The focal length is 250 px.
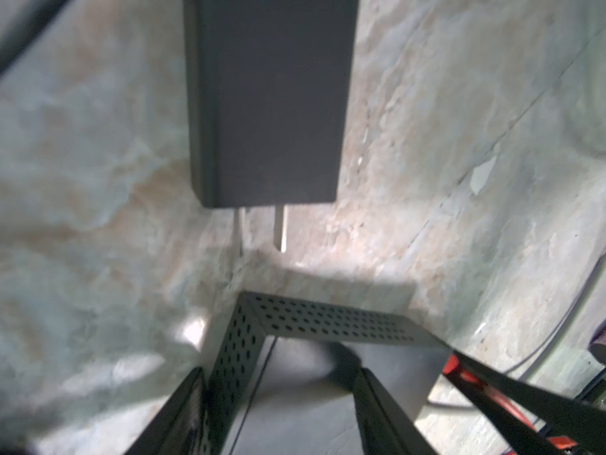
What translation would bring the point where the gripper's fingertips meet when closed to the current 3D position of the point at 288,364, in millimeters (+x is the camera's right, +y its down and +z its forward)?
(6, -13, -13)

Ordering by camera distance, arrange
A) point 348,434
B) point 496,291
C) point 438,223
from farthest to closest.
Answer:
point 496,291
point 438,223
point 348,434

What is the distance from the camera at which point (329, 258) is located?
0.106 meters

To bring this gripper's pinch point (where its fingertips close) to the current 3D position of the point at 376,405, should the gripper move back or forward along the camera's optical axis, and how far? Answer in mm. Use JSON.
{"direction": "back", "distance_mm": 17}

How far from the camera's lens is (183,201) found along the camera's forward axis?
72 millimetres

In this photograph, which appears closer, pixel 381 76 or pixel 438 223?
pixel 381 76

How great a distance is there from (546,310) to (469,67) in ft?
0.788

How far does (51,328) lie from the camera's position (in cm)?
6.3

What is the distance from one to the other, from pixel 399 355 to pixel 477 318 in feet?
0.378

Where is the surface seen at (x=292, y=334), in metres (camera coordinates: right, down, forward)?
(-0.004, 0.032, 0.080)

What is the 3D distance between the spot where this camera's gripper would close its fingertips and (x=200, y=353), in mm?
29

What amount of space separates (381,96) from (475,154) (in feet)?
0.219

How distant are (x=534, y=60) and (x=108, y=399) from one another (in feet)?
0.721

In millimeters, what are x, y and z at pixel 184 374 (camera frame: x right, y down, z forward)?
(-43, 50, 88)

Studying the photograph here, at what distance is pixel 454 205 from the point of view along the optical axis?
137 millimetres

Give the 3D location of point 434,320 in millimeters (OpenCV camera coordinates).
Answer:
(78, 52, 162)

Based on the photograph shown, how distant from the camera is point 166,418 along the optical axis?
2.52 inches

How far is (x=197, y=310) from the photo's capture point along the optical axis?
0.084m

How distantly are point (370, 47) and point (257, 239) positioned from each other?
7.1cm

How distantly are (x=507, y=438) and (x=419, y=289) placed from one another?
0.232ft

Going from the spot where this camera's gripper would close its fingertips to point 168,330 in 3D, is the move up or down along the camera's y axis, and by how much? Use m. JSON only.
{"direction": "up", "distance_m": 0.021}

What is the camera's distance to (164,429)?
6.1 centimetres

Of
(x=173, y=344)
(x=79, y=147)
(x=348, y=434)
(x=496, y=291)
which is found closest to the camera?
(x=79, y=147)

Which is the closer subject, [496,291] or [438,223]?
[438,223]

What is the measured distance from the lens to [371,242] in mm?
115

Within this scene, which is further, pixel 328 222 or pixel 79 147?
pixel 328 222

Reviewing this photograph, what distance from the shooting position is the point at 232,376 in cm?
8.2
